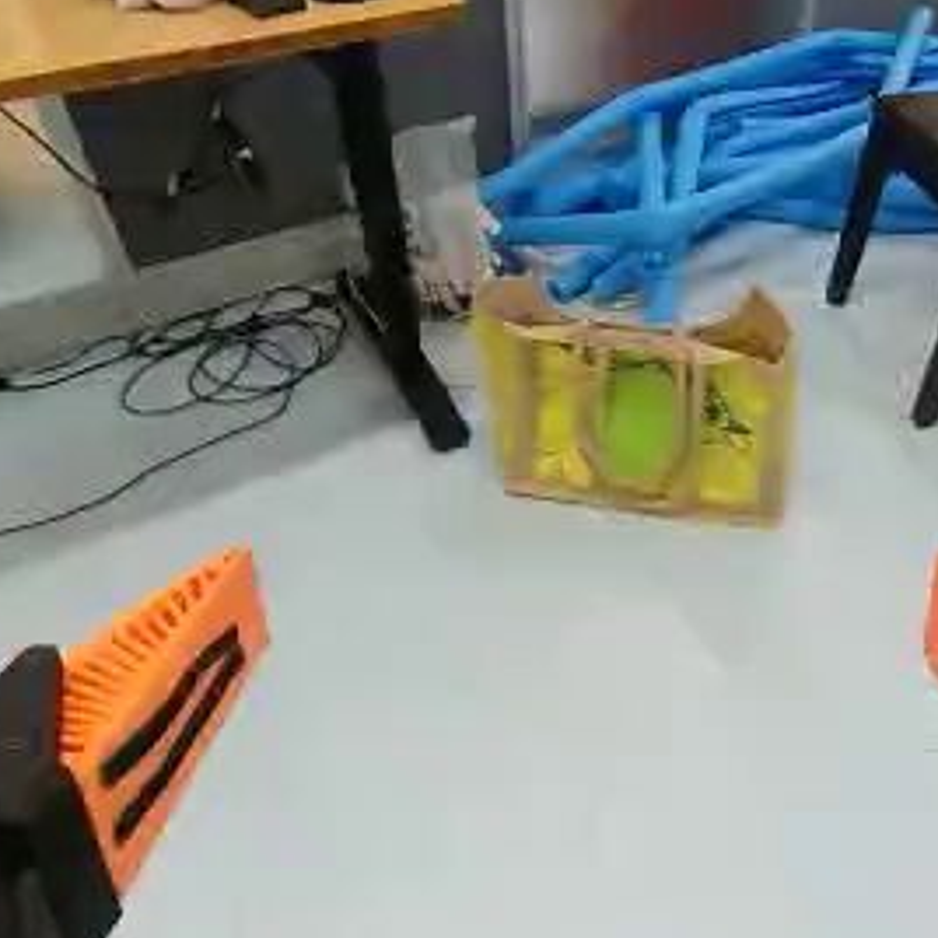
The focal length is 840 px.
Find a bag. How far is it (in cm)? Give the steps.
Pixel: (610, 414)
Edges: (487, 391), (787, 409)
Apparent size = √((787 - 487)² + (409 - 391)²) = 301 px
True size ≈ 46.1 cm
Depth = focal length × true size / apparent size = 840 × 46.1 / 301 = 128.7 cm
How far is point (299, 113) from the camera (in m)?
1.594
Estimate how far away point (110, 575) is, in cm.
122.6
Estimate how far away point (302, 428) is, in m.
1.471
